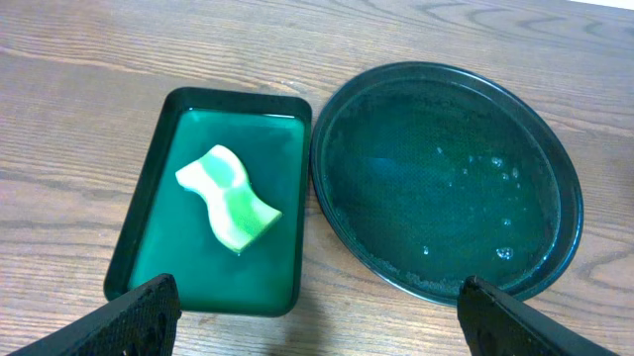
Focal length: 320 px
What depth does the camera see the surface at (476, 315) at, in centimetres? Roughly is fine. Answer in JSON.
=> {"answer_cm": 9}
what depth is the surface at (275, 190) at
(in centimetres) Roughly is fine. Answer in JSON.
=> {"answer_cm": 40}
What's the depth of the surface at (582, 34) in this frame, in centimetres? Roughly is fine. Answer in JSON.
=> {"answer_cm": 60}
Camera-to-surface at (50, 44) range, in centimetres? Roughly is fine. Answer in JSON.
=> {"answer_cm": 48}
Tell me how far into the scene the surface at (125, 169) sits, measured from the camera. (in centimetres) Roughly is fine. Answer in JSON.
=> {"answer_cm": 40}
